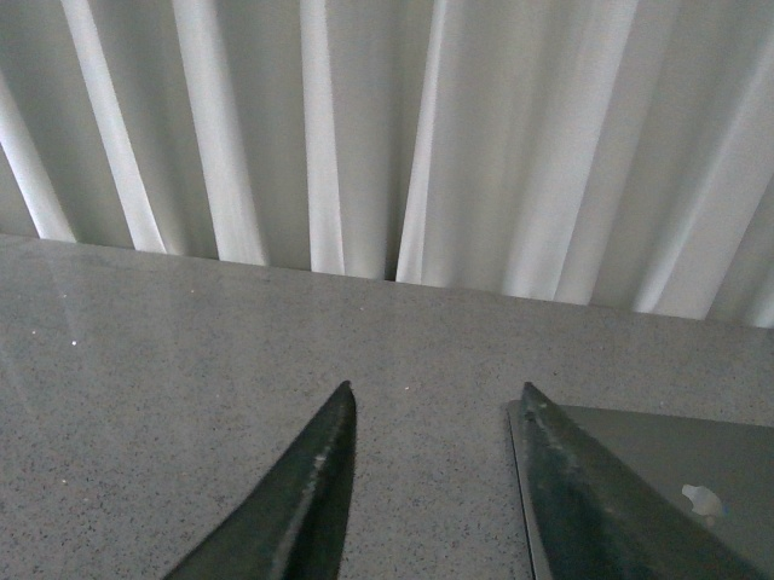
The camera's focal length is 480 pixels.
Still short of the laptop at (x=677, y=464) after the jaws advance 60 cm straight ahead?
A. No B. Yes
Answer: A
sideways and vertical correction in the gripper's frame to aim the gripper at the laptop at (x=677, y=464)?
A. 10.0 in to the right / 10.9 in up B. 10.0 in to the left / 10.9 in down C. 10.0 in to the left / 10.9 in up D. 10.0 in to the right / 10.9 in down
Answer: D
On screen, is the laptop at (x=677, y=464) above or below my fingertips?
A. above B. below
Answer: B
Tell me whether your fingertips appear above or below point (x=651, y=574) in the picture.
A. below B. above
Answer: B
